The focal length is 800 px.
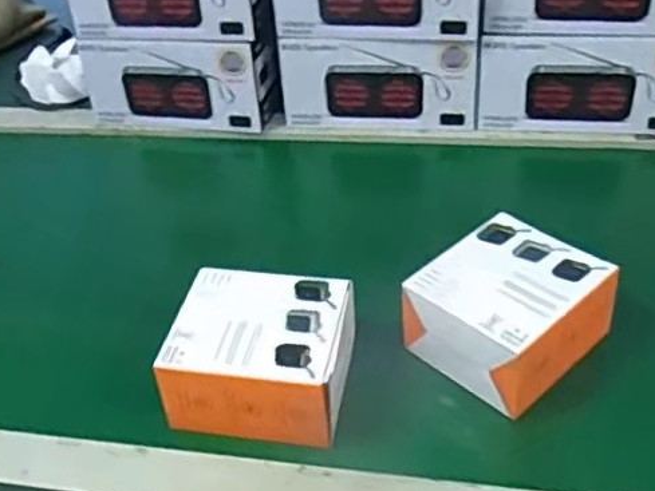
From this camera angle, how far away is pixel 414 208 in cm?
86.2

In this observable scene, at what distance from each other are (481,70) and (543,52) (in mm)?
57

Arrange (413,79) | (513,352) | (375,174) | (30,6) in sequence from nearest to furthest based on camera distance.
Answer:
(513,352), (413,79), (375,174), (30,6)

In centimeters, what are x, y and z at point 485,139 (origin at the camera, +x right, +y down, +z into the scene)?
(15.6, -10.6, 79.2)

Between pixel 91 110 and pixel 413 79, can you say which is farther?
pixel 91 110

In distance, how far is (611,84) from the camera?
2.426 feet

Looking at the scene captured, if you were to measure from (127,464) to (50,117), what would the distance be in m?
0.485

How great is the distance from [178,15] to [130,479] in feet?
1.476

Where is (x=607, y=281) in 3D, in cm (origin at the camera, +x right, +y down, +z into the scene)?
(18.5, 2.3, 54.0)

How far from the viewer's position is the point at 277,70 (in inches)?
31.50

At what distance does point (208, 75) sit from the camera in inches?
31.02

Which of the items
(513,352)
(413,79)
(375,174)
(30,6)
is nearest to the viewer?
(513,352)

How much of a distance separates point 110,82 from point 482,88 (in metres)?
0.379

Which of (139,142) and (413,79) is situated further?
(139,142)

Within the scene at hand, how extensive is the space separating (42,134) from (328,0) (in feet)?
1.191

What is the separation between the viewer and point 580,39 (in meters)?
0.716

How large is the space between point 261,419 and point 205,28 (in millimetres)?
408

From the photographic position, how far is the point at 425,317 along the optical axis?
0.555 m

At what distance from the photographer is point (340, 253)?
862 mm

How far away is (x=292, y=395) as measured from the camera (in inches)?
19.84

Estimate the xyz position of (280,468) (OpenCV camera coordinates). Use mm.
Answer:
(-29, 138, 503)

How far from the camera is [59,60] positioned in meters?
0.909
